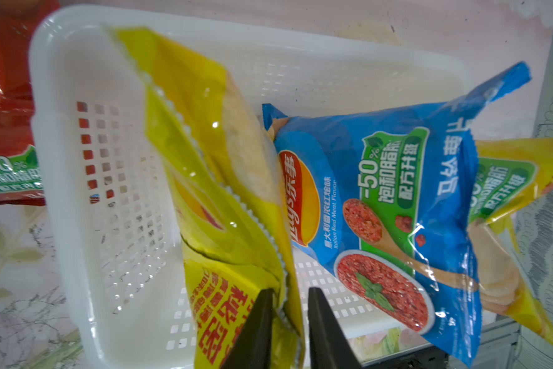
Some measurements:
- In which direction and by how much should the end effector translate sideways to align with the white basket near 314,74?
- 2.0 cm right
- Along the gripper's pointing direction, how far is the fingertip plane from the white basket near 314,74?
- 13.5 cm
